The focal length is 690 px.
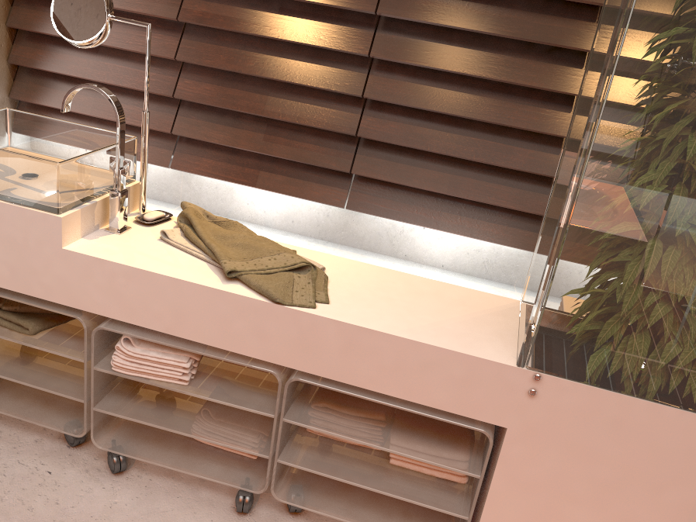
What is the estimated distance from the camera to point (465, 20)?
121 inches

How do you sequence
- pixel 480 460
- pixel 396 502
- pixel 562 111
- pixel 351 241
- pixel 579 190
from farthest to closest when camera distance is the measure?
pixel 351 241
pixel 562 111
pixel 396 502
pixel 480 460
pixel 579 190

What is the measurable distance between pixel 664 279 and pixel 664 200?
15cm

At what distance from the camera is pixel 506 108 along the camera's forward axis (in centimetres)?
317

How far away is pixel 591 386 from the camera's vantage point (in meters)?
1.40

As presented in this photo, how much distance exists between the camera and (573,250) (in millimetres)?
1313

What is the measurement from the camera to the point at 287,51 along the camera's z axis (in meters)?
3.38

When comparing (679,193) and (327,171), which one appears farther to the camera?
(327,171)

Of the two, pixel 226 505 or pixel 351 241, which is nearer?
pixel 226 505

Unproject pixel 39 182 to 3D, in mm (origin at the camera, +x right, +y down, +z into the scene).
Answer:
(-708, -180, 1578)

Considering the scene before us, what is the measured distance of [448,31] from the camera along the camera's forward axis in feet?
10.4

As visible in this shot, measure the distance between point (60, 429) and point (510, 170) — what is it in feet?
7.61

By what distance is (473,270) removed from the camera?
11.9ft

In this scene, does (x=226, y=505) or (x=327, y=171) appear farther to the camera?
(x=327, y=171)

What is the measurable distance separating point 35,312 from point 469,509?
4.04ft

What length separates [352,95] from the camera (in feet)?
11.1

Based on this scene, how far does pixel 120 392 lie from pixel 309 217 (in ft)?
6.77

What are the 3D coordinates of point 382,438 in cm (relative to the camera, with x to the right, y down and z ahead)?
(8, 42, 162)

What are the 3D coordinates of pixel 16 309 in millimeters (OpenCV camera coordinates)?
(-882, 130, 1829)

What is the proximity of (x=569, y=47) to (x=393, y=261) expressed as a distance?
1354 mm

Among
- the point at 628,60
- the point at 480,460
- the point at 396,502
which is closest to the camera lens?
the point at 628,60

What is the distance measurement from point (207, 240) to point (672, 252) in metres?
1.03

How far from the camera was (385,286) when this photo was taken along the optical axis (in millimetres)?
1698
